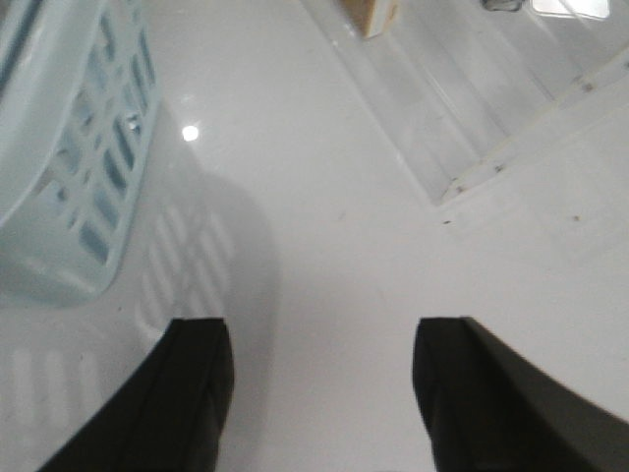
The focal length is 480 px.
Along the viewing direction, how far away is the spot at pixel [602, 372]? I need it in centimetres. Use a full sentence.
The distance between the lens and the spot at pixel [602, 372] is 29.6 centimetres.
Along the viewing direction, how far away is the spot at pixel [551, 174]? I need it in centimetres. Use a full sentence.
The distance between the lens and the spot at pixel [551, 174] is 34.4 centimetres.
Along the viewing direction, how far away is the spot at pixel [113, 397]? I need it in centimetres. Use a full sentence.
The distance between the lens and the spot at pixel [113, 397] is 8.5 centimetres.
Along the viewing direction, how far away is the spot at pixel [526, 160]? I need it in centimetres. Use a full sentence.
The distance between the lens and the spot at pixel [526, 160] is 34.7 centimetres.
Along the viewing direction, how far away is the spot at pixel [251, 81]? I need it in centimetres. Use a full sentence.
The distance between the lens and the spot at pixel [251, 81] is 36.3 centimetres.
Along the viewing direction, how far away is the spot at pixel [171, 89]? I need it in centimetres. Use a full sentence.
The distance between the lens and the spot at pixel [171, 89] is 35.7 centimetres.
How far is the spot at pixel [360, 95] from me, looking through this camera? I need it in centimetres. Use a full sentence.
The distance from the camera to the spot at pixel [360, 95] comes out to 36.2 centimetres.
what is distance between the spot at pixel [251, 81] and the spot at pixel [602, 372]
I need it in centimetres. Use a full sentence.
A string stretched from the spot at pixel [251, 81] to the spot at pixel [602, 372] would measure 30.4 centimetres.
